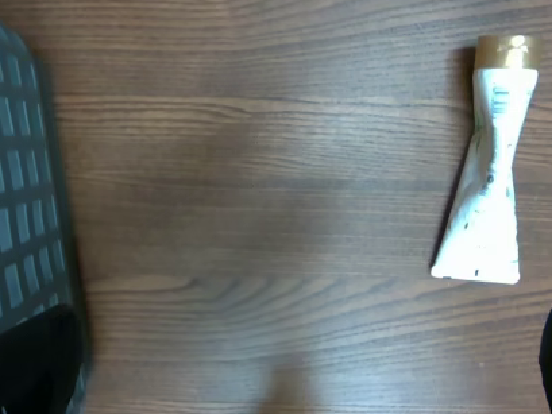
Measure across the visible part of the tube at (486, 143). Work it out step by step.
Real size ~ 20.4 cm
Edge pixels: (474, 279), (497, 35)
Size in the image = sqrt((497 - 474)**2 + (279 - 35)**2) = 245 px
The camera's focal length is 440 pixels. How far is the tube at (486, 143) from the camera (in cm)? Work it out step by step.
Distance = focal length * real size / size in the image = 440 * 20.4 / 245 = 36.6 cm
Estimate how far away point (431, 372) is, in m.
0.41
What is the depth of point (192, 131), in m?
0.39
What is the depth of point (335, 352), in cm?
40.7
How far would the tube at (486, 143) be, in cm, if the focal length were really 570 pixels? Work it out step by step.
Distance = focal length * real size / size in the image = 570 * 20.4 / 245 = 47.5 cm
